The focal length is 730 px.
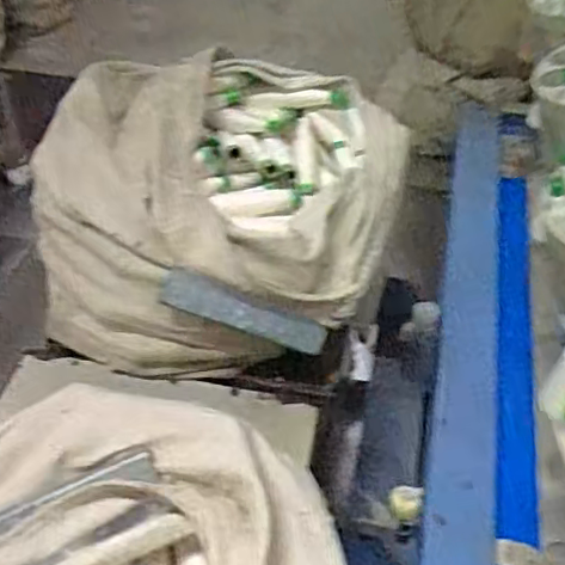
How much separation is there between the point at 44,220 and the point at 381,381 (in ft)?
2.50

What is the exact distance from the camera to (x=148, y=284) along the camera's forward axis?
0.75m

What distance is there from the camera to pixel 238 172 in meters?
0.91

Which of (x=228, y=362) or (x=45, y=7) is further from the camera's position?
(x=45, y=7)

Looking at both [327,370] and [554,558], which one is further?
[554,558]

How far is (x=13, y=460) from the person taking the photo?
0.65 meters

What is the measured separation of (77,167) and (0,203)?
0.58 m

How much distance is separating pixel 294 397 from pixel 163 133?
0.34 meters

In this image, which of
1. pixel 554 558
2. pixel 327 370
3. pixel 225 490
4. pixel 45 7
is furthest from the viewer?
pixel 45 7

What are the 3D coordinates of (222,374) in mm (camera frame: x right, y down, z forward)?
(-69, 106, 838)

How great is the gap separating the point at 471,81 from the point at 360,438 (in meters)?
0.73

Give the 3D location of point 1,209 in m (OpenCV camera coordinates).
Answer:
(-0.496, -0.129, 1.278)

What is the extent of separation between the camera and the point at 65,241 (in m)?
0.78

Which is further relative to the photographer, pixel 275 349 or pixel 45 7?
pixel 45 7

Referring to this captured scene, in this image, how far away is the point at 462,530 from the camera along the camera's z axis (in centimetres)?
100.6

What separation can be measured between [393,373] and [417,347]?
76mm

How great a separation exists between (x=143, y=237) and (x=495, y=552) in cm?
63.8

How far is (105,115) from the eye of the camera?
2.568 ft

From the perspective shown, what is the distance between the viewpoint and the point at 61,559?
625 mm

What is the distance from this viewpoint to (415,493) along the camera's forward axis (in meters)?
1.06

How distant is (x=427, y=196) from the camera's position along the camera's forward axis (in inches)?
66.93

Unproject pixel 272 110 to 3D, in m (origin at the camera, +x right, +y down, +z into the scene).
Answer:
(-0.012, -0.219, 0.931)

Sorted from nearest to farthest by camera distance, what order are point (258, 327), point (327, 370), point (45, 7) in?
point (258, 327) < point (327, 370) < point (45, 7)
